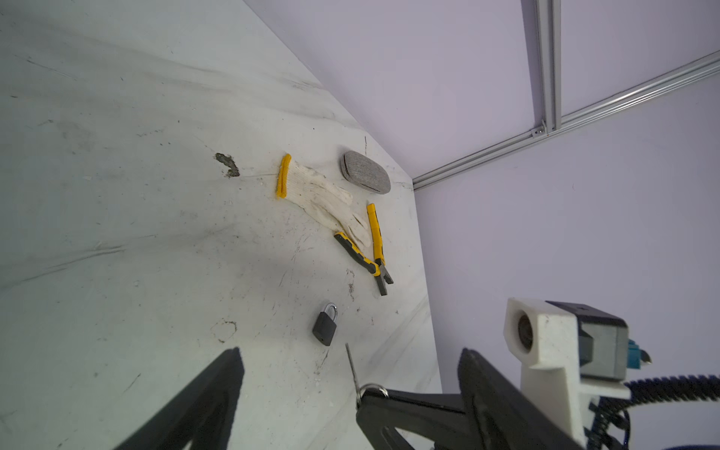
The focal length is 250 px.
> From the camera's view, if the gripper moved a little rightward, would the space between it and the glove get larger or smaller?
A: larger
B: smaller
A
> To place a caption next to the glove inside the gap between the glove and the gripper, should it sit to the right or left of the glove?
A: left
B: right
B
